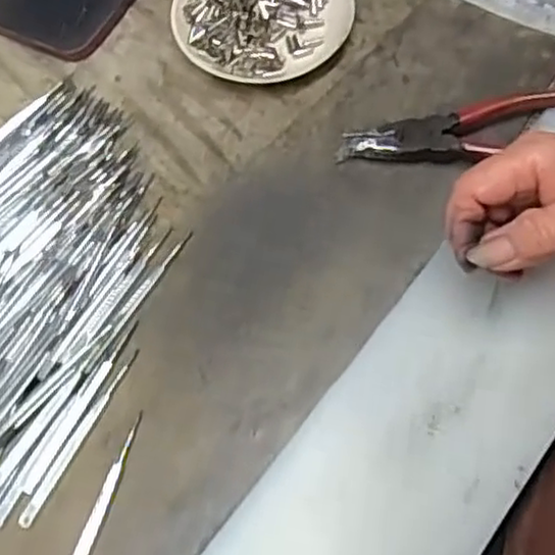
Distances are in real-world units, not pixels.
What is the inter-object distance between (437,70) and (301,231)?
0.449ft

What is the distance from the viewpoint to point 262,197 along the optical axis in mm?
433

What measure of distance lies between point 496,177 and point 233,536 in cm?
20.4

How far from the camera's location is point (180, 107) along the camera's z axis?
0.463m

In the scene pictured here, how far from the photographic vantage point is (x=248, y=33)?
45.8 centimetres

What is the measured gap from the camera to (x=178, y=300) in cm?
41.4

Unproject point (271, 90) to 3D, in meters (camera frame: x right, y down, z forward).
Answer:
(-0.004, -0.119, 0.455)

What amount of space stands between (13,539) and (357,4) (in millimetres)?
367

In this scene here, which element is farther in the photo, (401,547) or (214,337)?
(214,337)

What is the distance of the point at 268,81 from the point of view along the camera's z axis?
446 mm

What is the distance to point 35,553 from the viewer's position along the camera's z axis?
1.218 ft

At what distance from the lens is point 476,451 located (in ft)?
1.189

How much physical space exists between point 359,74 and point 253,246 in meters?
0.133

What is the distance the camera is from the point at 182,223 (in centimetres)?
43.1

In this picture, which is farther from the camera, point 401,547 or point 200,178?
point 200,178

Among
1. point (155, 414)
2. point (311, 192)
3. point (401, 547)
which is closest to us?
point (401, 547)

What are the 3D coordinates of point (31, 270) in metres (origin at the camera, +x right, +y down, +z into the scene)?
(-0.134, -0.005, 0.404)

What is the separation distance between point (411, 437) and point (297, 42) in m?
0.252

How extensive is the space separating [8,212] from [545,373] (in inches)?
11.69

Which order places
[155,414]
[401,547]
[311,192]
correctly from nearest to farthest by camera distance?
[401,547]
[155,414]
[311,192]

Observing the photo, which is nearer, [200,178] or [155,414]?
[155,414]

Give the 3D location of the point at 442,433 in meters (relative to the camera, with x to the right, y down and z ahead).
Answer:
(0.078, 0.071, 0.368)

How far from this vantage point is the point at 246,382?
393 millimetres
